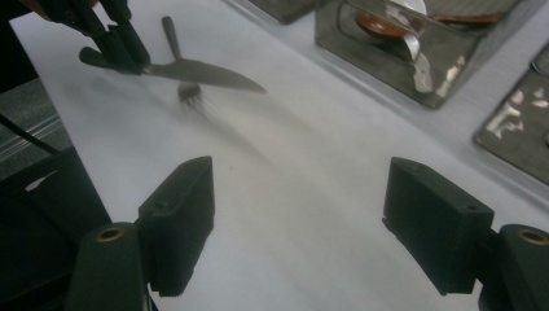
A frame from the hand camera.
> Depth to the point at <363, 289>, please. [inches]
7 in.
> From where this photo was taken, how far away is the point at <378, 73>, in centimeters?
27 cm or so.
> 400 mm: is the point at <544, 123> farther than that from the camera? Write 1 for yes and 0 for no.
0
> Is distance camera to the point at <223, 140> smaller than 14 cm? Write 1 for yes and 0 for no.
0
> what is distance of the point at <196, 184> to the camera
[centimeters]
About 8 cm.
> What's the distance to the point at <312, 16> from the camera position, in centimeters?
I'd say 34 cm.
